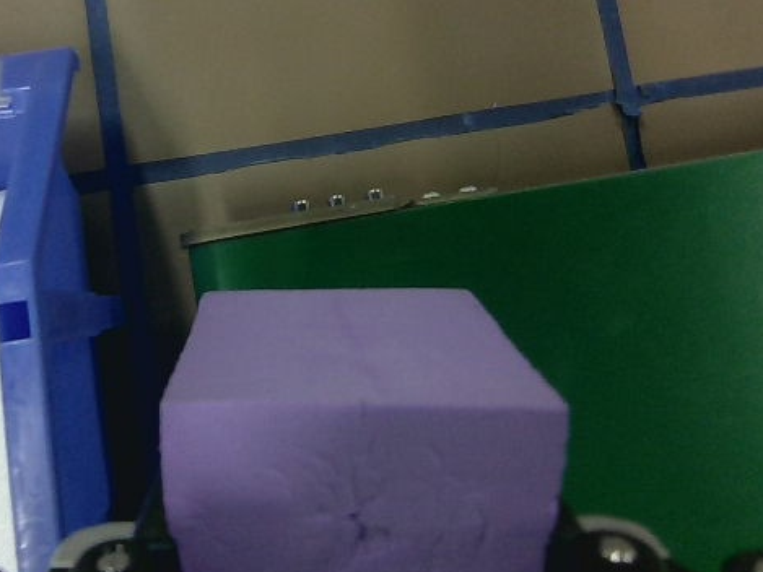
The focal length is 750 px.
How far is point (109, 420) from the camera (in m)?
0.310
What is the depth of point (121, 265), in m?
0.315
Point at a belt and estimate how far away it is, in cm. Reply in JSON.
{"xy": [667, 303], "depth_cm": 26.9}
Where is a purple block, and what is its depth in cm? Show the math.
Pixel: (360, 442)
Edge pixels: (160, 442), (566, 442)
Size in the image = 566 - 160 = 406 px
Real size ≈ 6.1 cm
Depth = focal length × real size / size in the image = 750 × 6.1 / 406 = 11.3 cm
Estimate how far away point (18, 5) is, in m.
0.316
